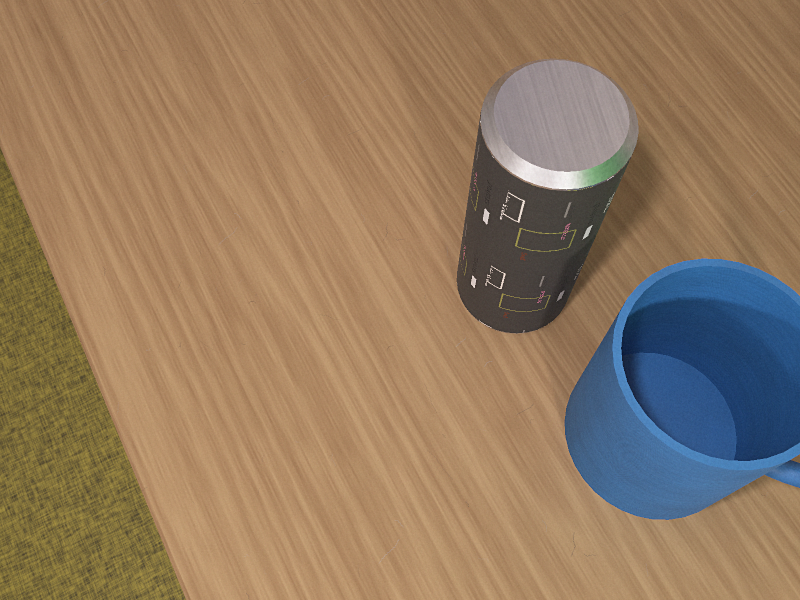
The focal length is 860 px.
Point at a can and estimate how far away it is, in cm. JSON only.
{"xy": [540, 189], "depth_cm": 28.1}
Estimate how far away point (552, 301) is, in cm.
36.7
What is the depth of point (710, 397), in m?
0.38
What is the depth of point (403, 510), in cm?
36.5
